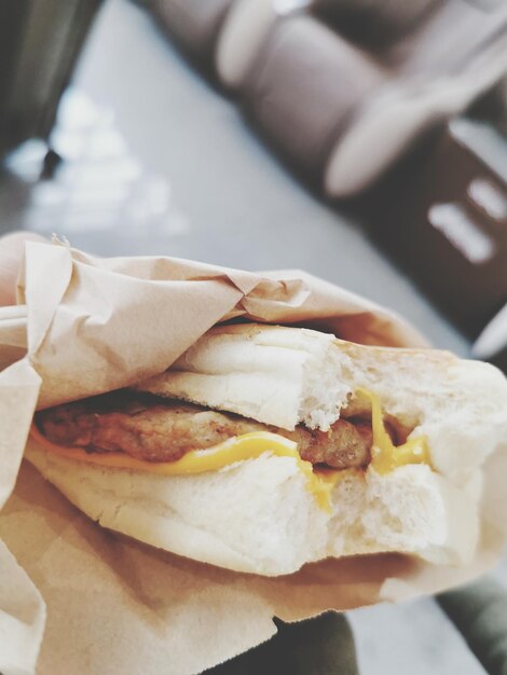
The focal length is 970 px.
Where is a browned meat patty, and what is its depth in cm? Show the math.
Pixel: (186, 430)
Edges: (37, 417), (370, 443)
Size in pixels = √((370 − 37)² + (443 − 417)²) = 334 px
Real size ≈ 7.6 cm
Depth = focal length × real size / size in pixels = 970 × 7.6 / 334 = 22.1 cm
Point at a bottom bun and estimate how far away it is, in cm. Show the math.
Pixel: (272, 512)
Edges: (29, 460), (476, 525)
Size in pixels = √((476 − 29)² + (525 − 460)²) = 452 px
Real size ≈ 10.2 cm
Depth = focal length × real size / size in pixels = 970 × 10.2 / 452 = 21.9 cm
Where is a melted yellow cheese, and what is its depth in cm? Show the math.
Pixel: (258, 448)
Edges: (44, 448), (426, 454)
Size in pixels = √((426 − 44)² + (454 − 448)²) = 382 px
Real size ≈ 8.5 cm
Depth = focal length × real size / size in pixels = 970 × 8.5 / 382 = 21.6 cm
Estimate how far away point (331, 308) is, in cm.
24.6
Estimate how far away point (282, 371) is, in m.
0.215
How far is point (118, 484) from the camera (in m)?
0.223
